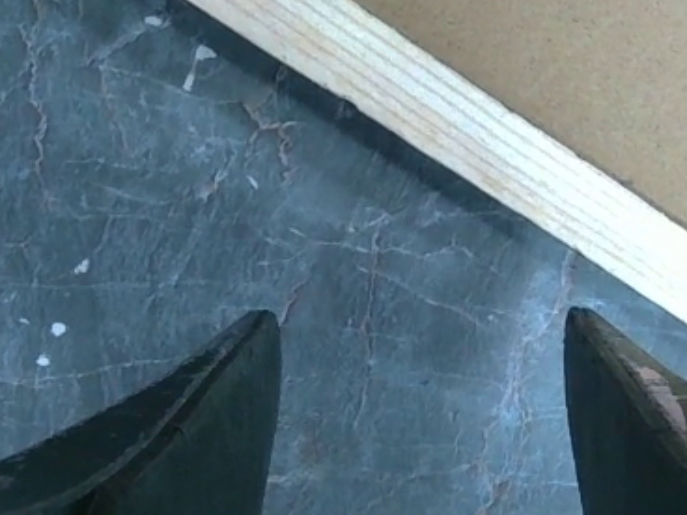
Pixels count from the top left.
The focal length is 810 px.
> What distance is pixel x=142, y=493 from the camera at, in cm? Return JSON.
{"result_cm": 8.1}
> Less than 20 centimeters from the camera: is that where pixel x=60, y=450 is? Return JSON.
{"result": true}
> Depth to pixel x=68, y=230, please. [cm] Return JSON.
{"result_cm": 15.9}
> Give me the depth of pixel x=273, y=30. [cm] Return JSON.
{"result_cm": 13.1}
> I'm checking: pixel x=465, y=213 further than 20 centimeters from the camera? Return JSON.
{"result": false}
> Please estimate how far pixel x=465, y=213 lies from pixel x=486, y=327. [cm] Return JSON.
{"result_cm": 2.5}
